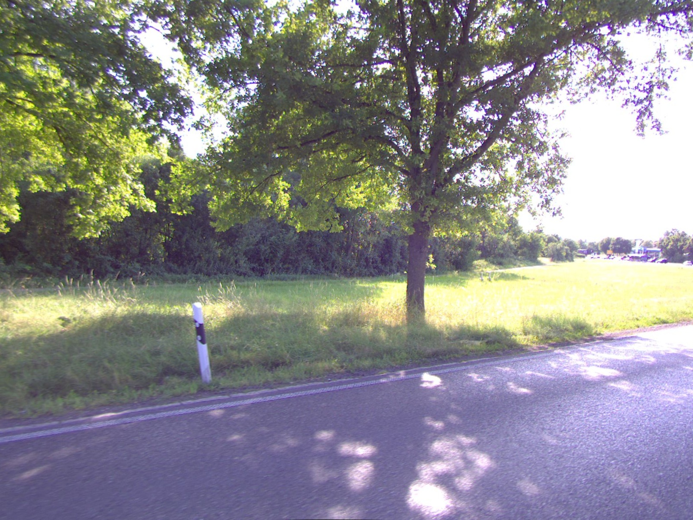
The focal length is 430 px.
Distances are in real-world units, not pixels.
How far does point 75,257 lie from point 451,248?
155 feet

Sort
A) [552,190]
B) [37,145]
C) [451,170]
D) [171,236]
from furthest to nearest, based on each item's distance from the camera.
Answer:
[171,236], [37,145], [552,190], [451,170]

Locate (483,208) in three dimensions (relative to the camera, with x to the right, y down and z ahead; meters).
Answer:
(3.76, -1.37, 11.91)

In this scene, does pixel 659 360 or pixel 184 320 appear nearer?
pixel 659 360

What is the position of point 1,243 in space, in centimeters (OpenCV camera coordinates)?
(-1854, -84, 2243)

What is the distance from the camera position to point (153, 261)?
2991 centimetres

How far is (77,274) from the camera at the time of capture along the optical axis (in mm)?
21423

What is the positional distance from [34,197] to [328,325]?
757 inches

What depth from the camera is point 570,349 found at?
780 cm

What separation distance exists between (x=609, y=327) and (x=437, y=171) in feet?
19.3

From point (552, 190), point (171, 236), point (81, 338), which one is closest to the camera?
point (81, 338)

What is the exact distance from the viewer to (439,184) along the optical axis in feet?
37.3

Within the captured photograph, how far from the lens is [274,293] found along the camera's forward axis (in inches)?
810

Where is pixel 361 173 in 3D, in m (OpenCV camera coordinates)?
(0.50, -2.97, 15.25)

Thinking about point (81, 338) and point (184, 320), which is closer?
point (81, 338)

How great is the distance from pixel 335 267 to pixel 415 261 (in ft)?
82.1

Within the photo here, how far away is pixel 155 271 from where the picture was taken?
25275 mm

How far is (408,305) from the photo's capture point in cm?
1166

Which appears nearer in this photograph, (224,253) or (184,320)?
(184,320)

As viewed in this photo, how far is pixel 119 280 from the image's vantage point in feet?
75.8

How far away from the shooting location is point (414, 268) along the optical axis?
12.9 meters

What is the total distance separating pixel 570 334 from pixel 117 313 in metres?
9.92

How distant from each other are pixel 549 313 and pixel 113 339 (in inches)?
415
